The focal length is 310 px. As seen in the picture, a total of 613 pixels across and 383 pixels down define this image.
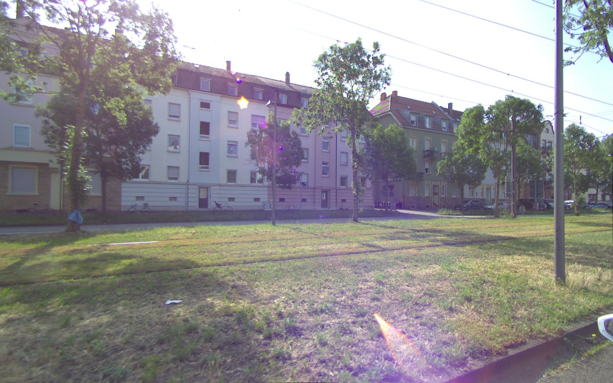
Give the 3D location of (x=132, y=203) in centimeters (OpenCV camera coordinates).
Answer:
(-1694, 88, 3010)

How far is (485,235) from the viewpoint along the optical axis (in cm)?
1082

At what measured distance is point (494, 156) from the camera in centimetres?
2217

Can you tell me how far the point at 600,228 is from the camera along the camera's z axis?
13202 mm

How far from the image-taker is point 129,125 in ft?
65.5

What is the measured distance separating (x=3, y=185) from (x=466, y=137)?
122 ft

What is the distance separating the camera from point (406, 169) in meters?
33.4

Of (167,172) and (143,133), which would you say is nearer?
(143,133)

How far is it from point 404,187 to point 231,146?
87.0 feet

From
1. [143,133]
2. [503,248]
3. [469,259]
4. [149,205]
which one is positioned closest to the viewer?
[469,259]

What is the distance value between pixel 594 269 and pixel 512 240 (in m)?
3.99

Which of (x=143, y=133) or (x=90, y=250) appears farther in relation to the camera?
(x=143, y=133)

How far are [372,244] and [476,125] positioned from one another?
21.7 meters

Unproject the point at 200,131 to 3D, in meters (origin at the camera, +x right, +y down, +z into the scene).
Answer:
(-13.10, -7.31, 38.12)

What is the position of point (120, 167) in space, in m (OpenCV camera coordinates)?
(-14.47, -1.94, 24.13)

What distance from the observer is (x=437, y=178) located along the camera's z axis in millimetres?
51283

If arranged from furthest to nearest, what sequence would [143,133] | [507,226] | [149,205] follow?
[149,205], [143,133], [507,226]

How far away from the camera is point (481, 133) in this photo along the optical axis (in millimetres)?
22092

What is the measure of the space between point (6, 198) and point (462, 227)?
1319 inches

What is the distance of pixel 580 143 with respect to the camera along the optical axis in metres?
29.7

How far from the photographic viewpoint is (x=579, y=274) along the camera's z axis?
17.1 ft

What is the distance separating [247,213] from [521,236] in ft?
70.6

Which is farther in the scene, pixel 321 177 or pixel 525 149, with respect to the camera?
pixel 525 149
